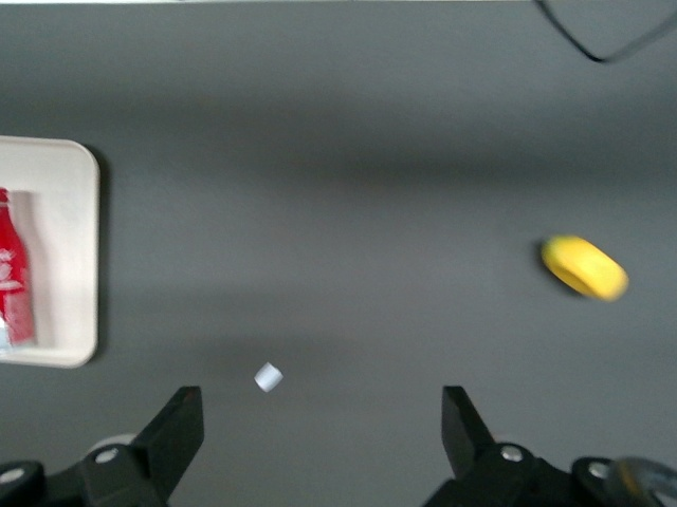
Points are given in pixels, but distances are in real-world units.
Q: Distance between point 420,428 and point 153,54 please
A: 53.9 cm
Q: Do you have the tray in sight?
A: Yes
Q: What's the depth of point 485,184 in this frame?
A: 46.2 cm
